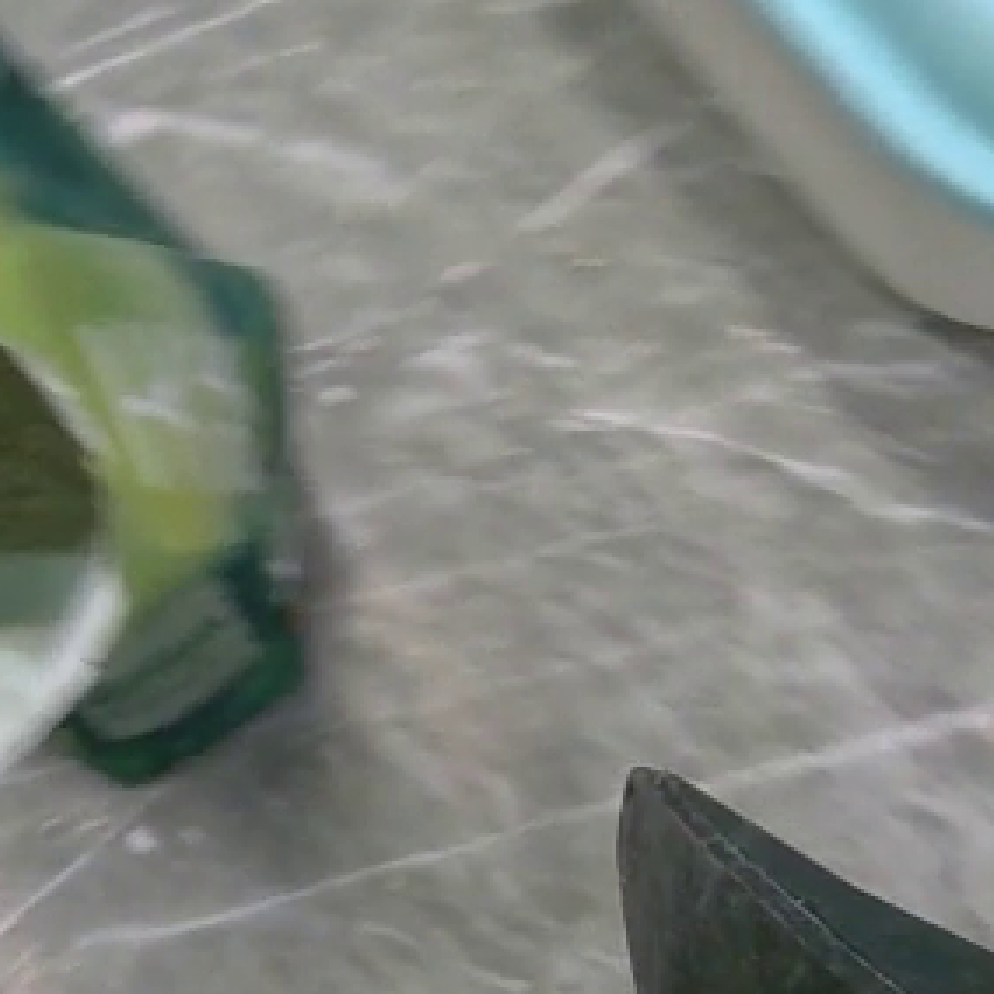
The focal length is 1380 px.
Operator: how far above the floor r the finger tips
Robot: 8.7 inches
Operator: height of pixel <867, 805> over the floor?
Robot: 0.0 inches
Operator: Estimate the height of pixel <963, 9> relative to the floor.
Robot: 4.3 inches
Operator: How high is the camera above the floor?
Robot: 14.5 inches
